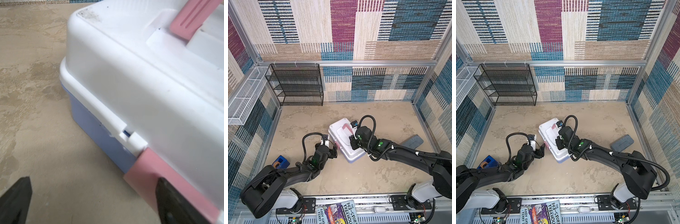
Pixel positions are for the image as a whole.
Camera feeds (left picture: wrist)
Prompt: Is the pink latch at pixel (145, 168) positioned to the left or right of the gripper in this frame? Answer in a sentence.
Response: Relative to my fingers, the pink latch at pixel (145, 168) is on my right.

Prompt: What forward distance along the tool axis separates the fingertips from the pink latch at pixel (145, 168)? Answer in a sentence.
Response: Only counting the approach direction, the pink latch at pixel (145, 168) is forward of the fingertip plane by 0.008 m.

